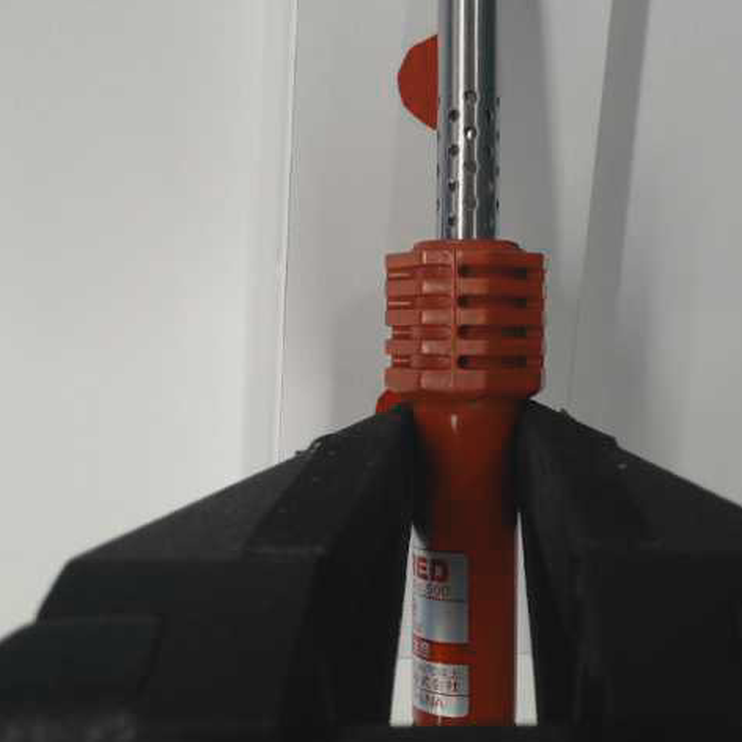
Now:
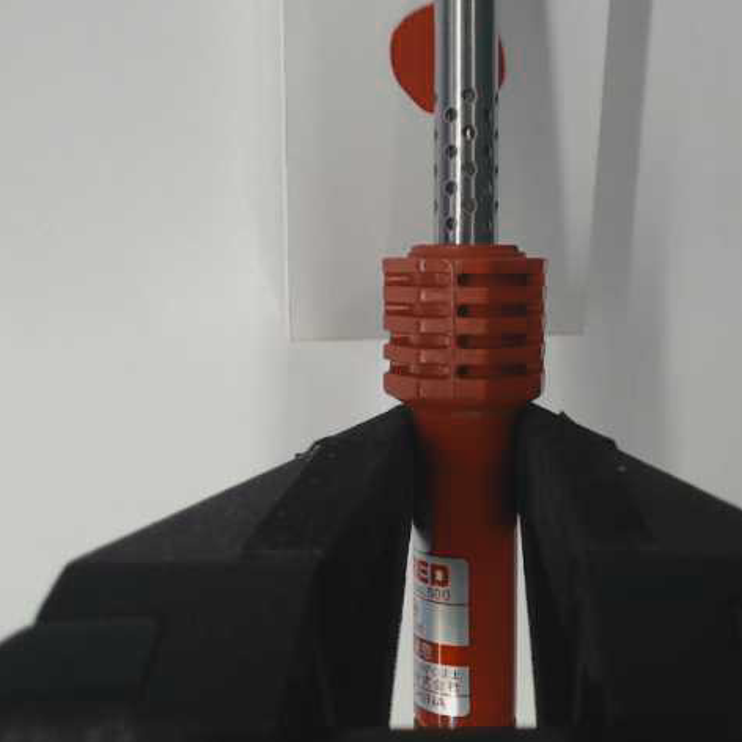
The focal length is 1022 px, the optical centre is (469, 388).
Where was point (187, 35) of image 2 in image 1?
[195, 370]
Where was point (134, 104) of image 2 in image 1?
[142, 426]
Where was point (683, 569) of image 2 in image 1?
on the gripper
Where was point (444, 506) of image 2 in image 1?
moved
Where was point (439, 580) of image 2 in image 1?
moved
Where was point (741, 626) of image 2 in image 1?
on the gripper
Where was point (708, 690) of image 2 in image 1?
on the gripper
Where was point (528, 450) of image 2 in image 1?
on the gripper
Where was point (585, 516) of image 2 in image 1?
on the gripper
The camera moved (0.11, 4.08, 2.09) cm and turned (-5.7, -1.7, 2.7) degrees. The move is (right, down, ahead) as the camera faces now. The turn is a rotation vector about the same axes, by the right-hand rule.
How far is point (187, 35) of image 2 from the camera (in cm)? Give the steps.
In image 1: (195, 370)
Lens distortion: small
With the camera's turn undone = (195, 370) rotated by (5.7, 1.7, -2.7) degrees = (223, 281)
Parallax in y = 281 − 35 = 246 px
Pixels from centre = 281 − 388 = -107 px
Depth = (focal length × move down − pixels from centre × move ahead) ÷ parallax = (1022 × 4.08 − (-107) × 2.09) ÷ 246 = (4169.76 − (-223.63)) ÷ 246 = 4393.39 ÷ 246 = 17.9 cm
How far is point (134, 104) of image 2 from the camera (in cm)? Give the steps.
In image 1: (142, 426)
Lens distortion: small
With the camera's turn undone = (142, 426) rotated by (5.7, 1.7, -2.7) degrees = (175, 339)
Parallax in y = 339 − 104 = 235 px
Pixels from centre = 339 − 388 = -49 px
Depth = (focal length × move down − pixels from centre × move ahead) ÷ parallax = (1022 × 4.08 − (-49) × 2.09) ÷ 235 = (4169.76 − (-102.41)) ÷ 235 = 4272.17 ÷ 235 = 18.2 cm
